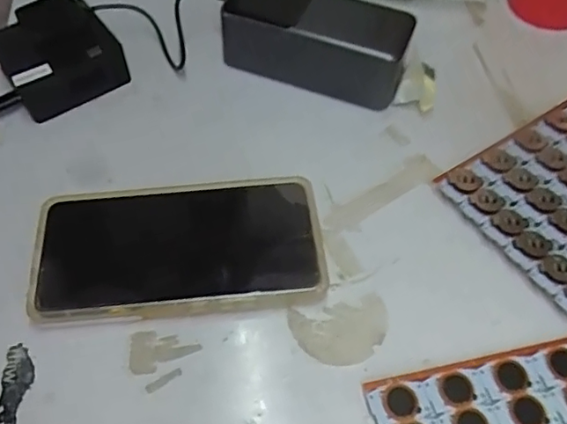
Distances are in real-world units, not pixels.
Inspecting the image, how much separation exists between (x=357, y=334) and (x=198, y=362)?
3.46 inches

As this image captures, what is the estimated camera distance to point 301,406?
28.7cm

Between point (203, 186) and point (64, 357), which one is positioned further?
point (203, 186)

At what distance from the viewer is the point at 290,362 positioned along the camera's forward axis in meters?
0.299

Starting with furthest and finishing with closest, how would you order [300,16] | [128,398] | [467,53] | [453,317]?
[467,53]
[300,16]
[453,317]
[128,398]

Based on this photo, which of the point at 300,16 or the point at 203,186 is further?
the point at 300,16

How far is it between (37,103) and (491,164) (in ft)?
1.018

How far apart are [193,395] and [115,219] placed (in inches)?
4.69

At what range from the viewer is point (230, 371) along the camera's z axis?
0.969 feet

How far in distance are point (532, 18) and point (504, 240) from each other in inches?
8.95

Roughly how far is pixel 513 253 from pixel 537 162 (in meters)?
0.073

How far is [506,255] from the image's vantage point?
1.094ft

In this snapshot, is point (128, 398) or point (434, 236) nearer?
point (128, 398)

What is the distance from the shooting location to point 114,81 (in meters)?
0.397

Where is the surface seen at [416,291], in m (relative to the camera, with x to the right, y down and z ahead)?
(0.077, 0.046, 0.324)

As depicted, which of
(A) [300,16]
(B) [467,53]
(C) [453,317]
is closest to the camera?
(C) [453,317]

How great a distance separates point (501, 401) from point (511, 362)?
0.073ft

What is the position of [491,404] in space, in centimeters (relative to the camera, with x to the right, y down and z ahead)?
(10.5, 9.7, 28.8)

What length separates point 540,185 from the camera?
35.5 centimetres

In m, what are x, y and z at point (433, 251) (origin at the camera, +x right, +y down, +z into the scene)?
(0.090, 0.023, 0.338)

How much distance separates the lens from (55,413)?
11.00 inches

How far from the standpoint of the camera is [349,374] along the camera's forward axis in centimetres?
29.7

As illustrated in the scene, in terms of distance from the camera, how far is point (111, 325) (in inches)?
11.96
